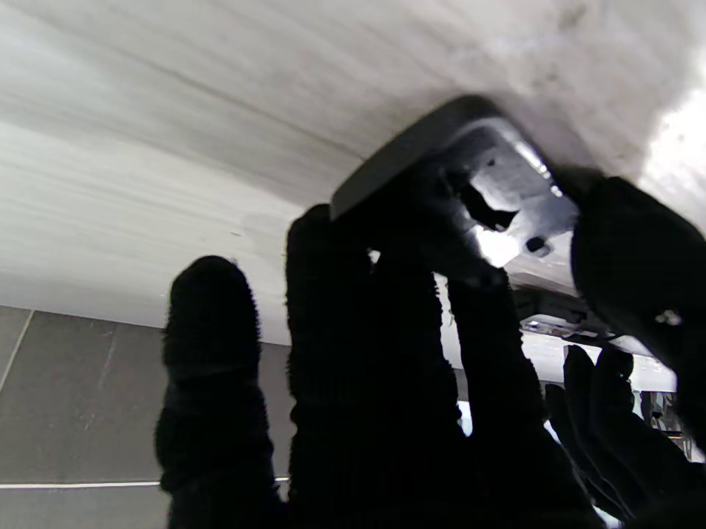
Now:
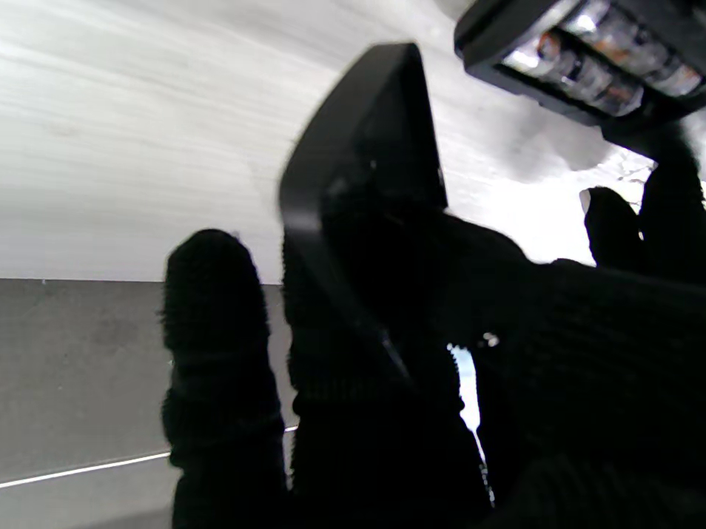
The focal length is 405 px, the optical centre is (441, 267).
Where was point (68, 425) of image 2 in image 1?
hidden
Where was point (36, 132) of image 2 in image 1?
[268, 296]
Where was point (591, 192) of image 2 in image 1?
[570, 347]
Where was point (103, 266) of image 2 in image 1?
hidden
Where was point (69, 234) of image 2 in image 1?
hidden
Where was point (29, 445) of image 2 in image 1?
[145, 453]
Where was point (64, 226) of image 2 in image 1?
hidden
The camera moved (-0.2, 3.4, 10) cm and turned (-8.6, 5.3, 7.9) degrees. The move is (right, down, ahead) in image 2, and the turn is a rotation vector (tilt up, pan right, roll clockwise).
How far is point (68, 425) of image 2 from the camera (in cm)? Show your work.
Same point in image 1: hidden, so can't triangulate
Depth by eye ~ 29.9 cm
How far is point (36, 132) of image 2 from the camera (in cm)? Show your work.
Same point in image 1: (268, 296)
Lens distortion: too large to triangulate
Depth by eye ~ 10.6 cm
